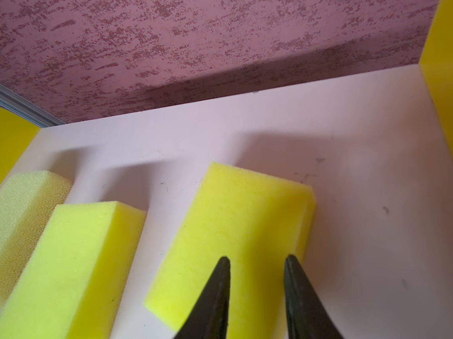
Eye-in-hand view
Tell me how much farther the gripper must advance to line up with the rectangular yellow foam sponge at (248, 218). Report lengths in cm. -> 2.5 cm
In the camera on the hand, the rectangular yellow foam sponge at (248, 218) is how much up or down from the gripper center line? Report lengths in cm. -> up by 0.4 cm
